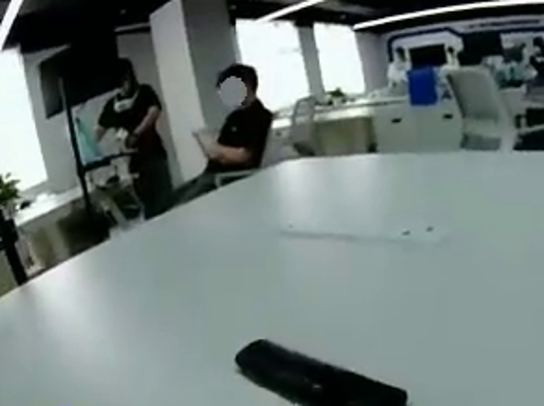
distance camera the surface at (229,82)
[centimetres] Roughly 239.2 cm from the viewpoint.
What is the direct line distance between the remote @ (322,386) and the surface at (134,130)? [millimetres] Estimated: 2598 mm.
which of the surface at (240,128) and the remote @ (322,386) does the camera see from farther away Probably the surface at (240,128).
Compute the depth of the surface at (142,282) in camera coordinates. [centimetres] 57.4 cm, roughly.
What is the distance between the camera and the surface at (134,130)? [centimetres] It's roughly 257.3 cm from the lens.
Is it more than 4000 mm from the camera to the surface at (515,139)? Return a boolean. False
